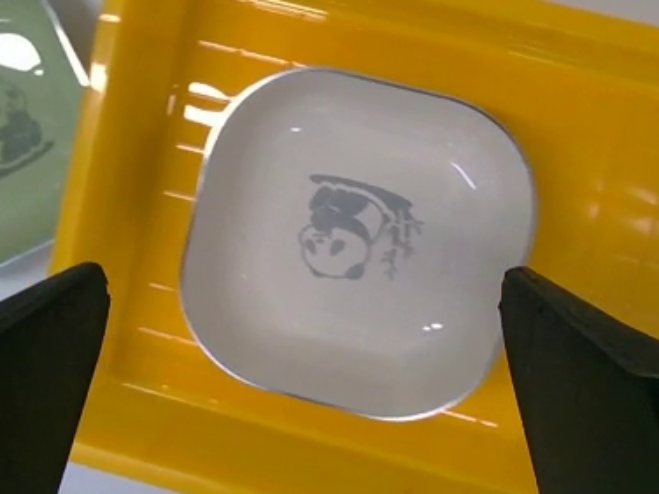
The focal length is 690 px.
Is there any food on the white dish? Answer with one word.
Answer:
No
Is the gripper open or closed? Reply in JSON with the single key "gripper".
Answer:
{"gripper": "open"}
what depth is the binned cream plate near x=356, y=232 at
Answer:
around 31.7 cm
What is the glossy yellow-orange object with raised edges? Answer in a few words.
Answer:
A plastic tray or bin
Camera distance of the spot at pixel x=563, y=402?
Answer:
around 11.3 cm
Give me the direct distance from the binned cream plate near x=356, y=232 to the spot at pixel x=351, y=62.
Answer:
around 8.7 cm
